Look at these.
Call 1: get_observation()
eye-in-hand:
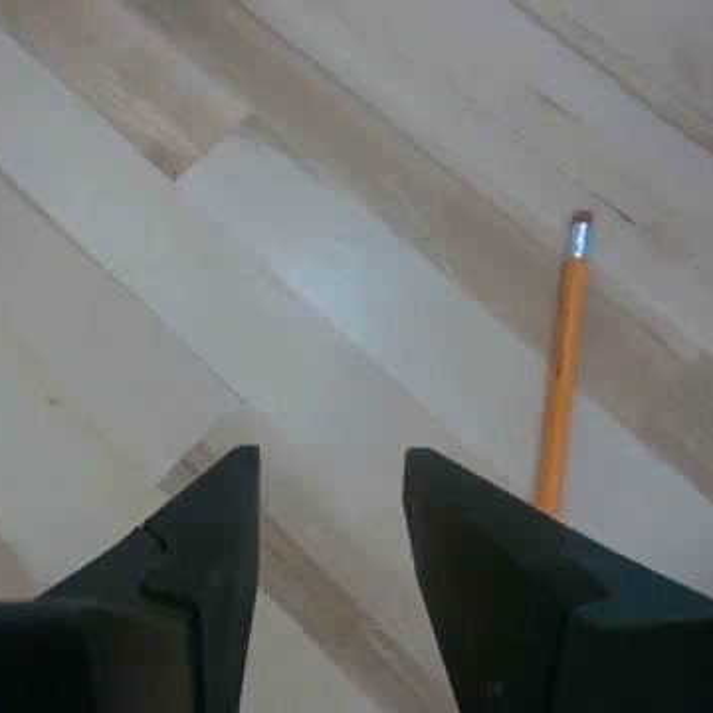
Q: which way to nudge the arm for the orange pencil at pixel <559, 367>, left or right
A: Hmm, right.
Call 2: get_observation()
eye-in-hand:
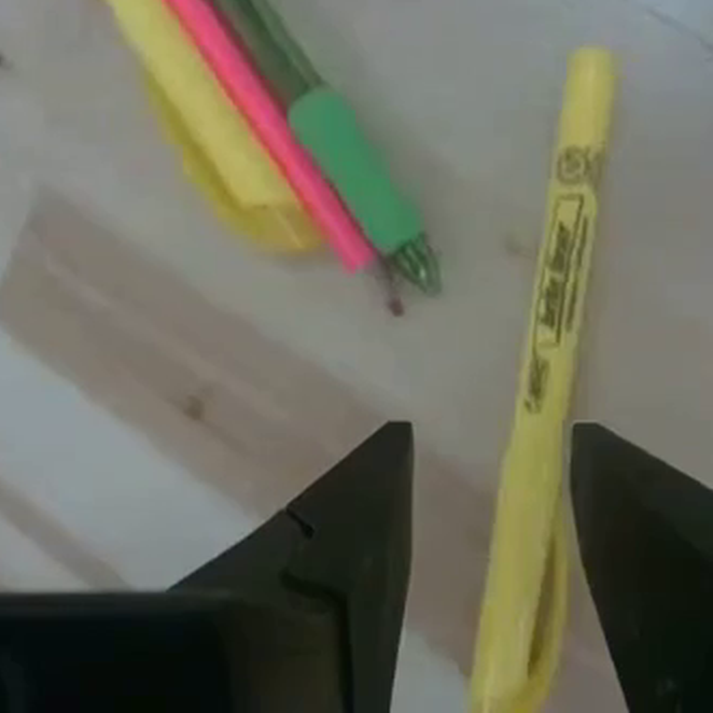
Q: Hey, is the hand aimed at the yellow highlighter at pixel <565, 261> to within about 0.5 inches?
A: No.
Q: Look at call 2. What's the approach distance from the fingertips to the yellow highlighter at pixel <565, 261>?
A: 1.2 inches ahead.
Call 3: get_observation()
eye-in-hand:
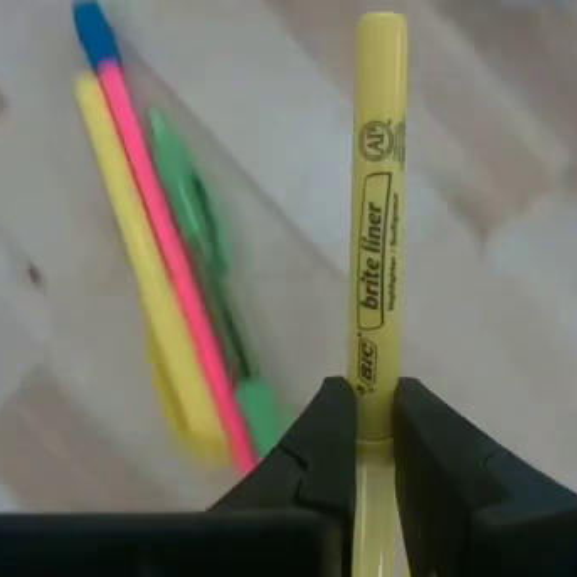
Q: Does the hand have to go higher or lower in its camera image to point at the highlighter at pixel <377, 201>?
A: The answer is up.
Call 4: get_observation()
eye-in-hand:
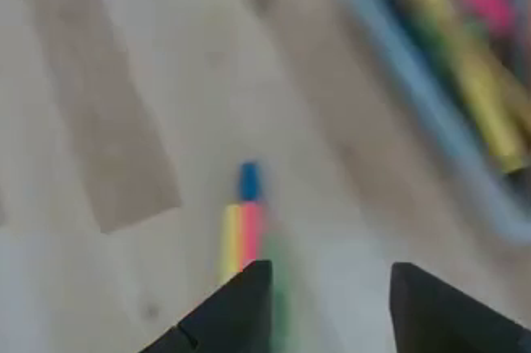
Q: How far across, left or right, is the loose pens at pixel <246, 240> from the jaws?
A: 1.1 inches left, roughly.
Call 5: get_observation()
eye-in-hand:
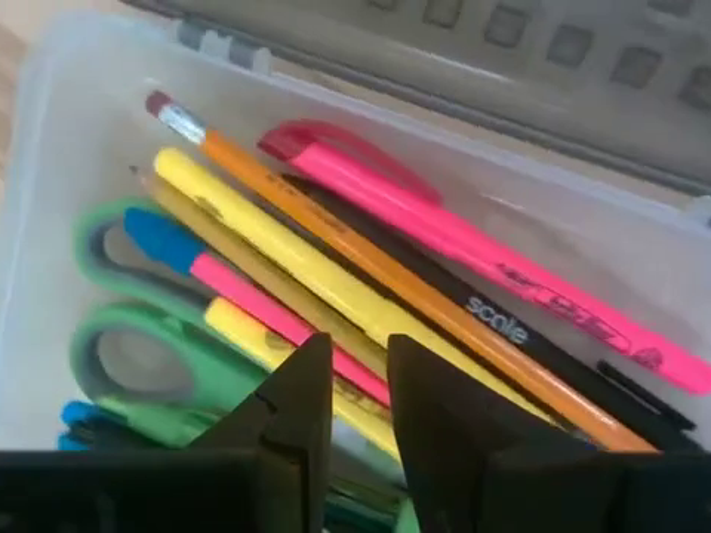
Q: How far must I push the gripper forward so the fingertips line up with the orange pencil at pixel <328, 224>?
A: Something like 1.5 inches.
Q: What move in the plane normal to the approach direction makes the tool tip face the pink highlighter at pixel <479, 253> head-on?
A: 1.4 inches right and 0.5 inches up in the tool frame.
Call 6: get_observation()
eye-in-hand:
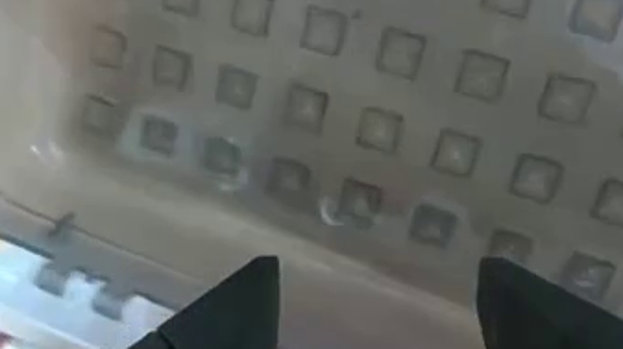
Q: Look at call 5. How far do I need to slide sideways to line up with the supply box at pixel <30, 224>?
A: Something like 4.5 inches left.
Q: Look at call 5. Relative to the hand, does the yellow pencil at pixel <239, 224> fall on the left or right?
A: Going by the photo, left.
